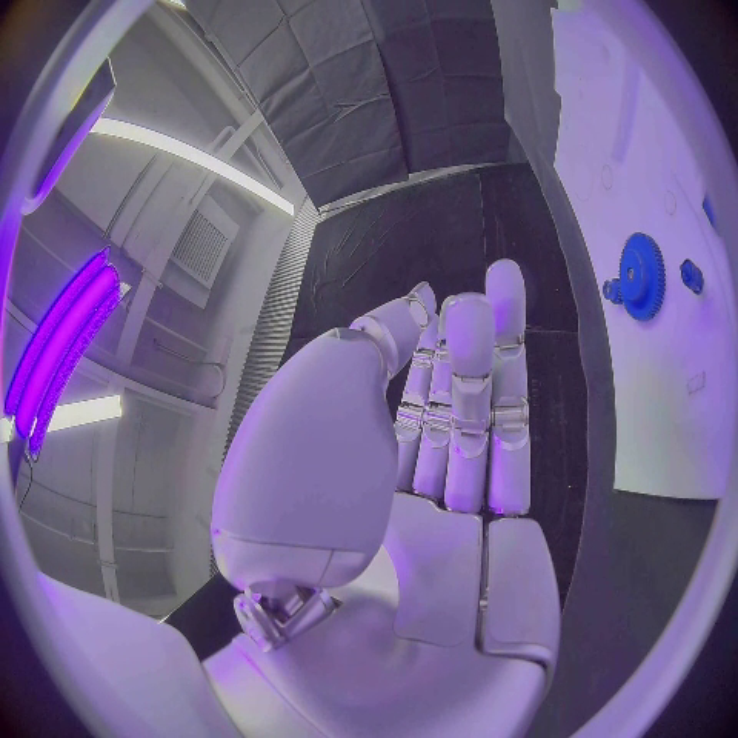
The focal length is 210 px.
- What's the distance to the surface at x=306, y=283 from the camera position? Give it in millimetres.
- Around 1190 millimetres.
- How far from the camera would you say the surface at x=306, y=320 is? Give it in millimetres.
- Around 1097 millimetres.
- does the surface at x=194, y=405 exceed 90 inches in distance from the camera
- No.
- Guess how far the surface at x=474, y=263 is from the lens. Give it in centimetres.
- Around 76.9 centimetres.
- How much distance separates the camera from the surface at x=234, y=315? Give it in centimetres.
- Around 152.9 centimetres.
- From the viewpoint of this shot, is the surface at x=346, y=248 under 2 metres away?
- Yes.
